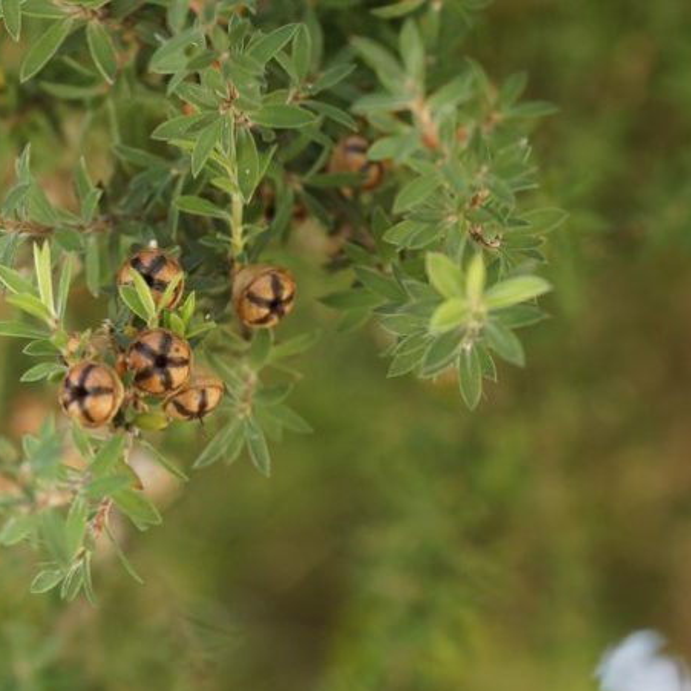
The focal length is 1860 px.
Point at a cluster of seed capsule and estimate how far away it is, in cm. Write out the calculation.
Location: (167, 348)
Edges: (69, 415), (284, 268)
Span in pixels = sqrt((284 - 69)**2 + (415 - 268)**2) = 260 px
Actual span ~ 2.7 cm
Depth = focal length * actual span / span in pixels = 1860 * 2.7 / 260 = 19.3 cm
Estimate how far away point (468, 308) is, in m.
0.18
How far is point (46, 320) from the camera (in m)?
0.20
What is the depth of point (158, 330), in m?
0.19
